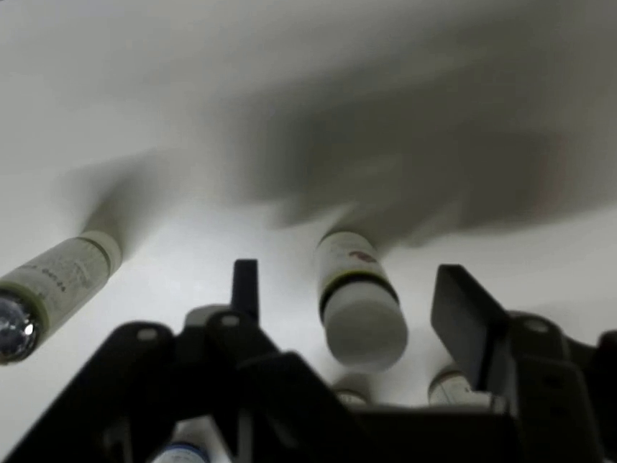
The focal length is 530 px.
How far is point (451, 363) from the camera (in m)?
0.221
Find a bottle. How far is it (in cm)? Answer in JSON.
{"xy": [16, 311], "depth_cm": 14.8}
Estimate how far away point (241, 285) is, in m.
0.144
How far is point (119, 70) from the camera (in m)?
0.206
